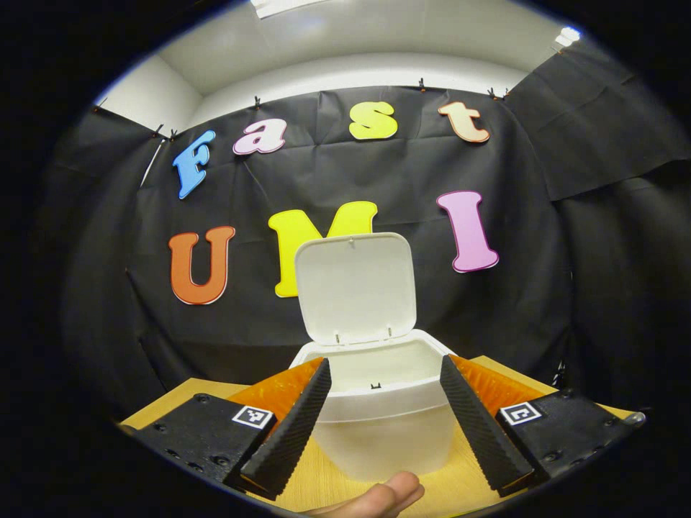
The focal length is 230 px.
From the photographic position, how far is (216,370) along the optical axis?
59.8 cm

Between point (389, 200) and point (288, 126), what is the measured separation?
0.540m

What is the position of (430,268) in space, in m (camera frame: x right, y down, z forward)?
(0.244, 0.032, 0.627)

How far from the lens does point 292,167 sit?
709mm

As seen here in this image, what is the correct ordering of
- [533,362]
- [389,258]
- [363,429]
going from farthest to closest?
[533,362] > [389,258] > [363,429]

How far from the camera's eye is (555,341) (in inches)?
20.00

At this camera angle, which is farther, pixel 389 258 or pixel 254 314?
pixel 254 314

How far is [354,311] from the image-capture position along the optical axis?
0.341m

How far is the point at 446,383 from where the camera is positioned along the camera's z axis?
11.8 centimetres

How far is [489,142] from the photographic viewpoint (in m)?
0.642

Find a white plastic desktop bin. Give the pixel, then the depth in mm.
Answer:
(383, 424), 184 mm

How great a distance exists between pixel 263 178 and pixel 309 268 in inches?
21.28

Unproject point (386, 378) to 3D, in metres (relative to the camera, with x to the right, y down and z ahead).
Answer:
(0.063, 0.238, 0.348)

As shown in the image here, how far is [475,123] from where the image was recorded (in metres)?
0.662

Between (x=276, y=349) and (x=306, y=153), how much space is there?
71.8 centimetres

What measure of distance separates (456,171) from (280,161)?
1.981 ft

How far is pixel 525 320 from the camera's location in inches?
21.81

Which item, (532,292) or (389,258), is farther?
(532,292)
